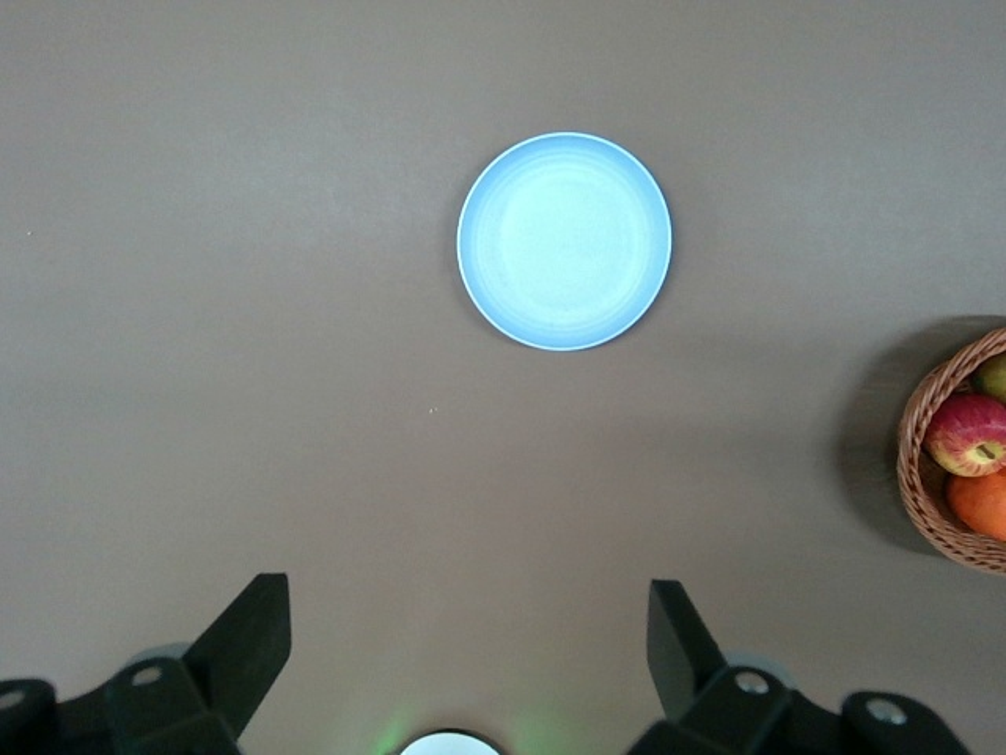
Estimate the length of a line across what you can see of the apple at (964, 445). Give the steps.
Real size ≈ 7.3 cm
Opposite edges: (964, 394), (964, 475)
Size in the image = 475 − 394 = 81 px
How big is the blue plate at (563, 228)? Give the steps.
Real size ≈ 19.9 cm
Opposite edges: (564, 132), (564, 349)
Size in the image = 349 − 132 = 217 px
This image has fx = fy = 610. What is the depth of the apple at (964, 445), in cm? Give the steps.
Depth = focal length × real size / size in the image = 610 × 7.3 / 81 = 55.0 cm
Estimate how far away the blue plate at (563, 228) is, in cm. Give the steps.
Depth = focal length × real size / size in the image = 610 × 19.9 / 217 = 55.9 cm
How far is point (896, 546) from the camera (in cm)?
63.0
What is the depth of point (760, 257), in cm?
57.9
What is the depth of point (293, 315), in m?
0.622
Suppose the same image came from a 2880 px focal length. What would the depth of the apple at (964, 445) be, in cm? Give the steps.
Depth = focal length × real size / size in the image = 2880 × 7.3 / 81 = 259.6 cm
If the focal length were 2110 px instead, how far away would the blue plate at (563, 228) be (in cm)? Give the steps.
Depth = focal length × real size / size in the image = 2110 × 19.9 / 217 = 193.5 cm
